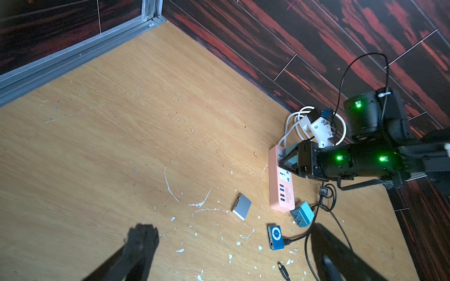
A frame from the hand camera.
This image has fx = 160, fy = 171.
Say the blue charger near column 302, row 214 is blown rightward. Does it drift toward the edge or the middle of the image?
The edge

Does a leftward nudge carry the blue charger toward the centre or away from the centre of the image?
Toward the centre

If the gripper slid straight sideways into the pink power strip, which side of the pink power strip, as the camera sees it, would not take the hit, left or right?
Right

